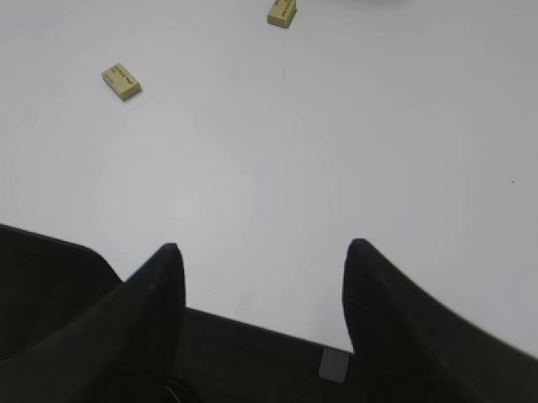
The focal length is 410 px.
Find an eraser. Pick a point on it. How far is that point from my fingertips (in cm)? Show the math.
Where the fingertips would meet: at (266, 272), depth: about 12.1 cm
Eraser: at (118, 77), depth: about 38.0 cm
Forward = object depth - fingertip depth = 38.0 - 12.1 = 25.9 cm
Right of the fingertips: about -13.8 cm
Down from the fingertips: about -12.5 cm
Straight-line distance = sqrt(forward^2 + right^2 + down^2) = sqrt(25.9^2 + (-13.8)^2 + (-12.5)^2) = 31.9 cm
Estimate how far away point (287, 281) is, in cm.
31.7
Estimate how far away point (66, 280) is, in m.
0.997
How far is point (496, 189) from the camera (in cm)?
35.7
